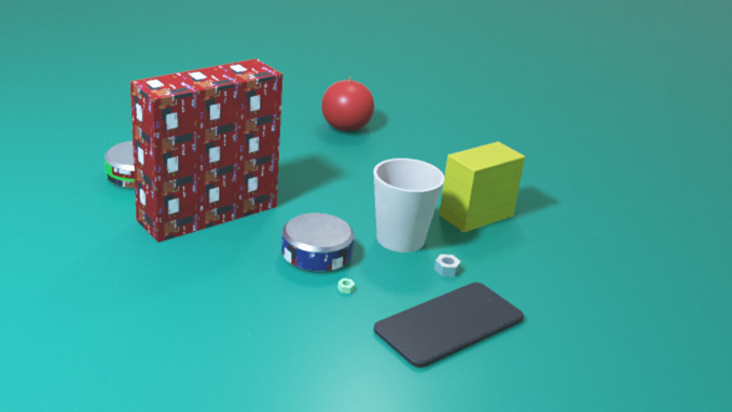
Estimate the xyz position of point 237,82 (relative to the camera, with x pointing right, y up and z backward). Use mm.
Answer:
(-149, 144, -972)

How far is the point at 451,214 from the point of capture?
1.10 metres

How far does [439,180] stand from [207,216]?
11.32 inches

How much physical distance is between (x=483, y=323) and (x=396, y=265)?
14.1cm

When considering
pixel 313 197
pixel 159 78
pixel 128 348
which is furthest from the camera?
pixel 313 197

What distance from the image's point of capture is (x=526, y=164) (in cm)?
128.1

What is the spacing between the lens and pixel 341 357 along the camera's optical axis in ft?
2.80

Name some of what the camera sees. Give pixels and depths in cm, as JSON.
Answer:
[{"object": "box", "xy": [481, 186], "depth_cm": 106.6}, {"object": "nut", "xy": [446, 265], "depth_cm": 99.2}, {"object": "phone", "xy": [447, 324], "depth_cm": 90.4}]

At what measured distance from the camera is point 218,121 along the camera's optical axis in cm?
97.8

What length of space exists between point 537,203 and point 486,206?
117mm

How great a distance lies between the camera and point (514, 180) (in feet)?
3.62

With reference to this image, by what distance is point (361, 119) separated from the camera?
129.2 cm

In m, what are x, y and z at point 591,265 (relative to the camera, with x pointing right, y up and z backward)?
(0.275, -0.073, -1.048)

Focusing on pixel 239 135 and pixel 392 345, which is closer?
pixel 392 345

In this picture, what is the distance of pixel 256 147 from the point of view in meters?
1.03

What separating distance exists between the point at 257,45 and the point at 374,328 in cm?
90.1

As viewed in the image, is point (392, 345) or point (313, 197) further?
point (313, 197)

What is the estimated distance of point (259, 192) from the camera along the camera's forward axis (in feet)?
3.50
